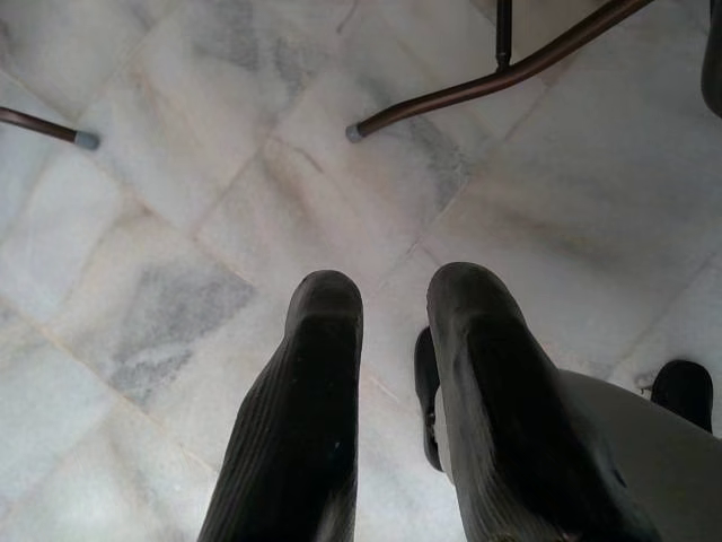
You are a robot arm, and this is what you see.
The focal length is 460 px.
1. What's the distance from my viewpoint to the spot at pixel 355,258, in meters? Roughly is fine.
0.67
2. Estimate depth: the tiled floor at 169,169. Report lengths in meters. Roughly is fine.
0.71
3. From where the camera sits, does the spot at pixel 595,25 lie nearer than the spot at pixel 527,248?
Yes
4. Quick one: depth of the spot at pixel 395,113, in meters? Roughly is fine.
0.62
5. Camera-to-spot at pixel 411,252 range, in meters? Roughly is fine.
0.66
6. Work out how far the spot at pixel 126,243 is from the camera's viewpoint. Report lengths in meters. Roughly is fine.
0.71
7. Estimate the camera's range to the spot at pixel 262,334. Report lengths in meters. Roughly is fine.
0.67
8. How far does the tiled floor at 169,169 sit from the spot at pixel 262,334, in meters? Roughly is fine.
0.29
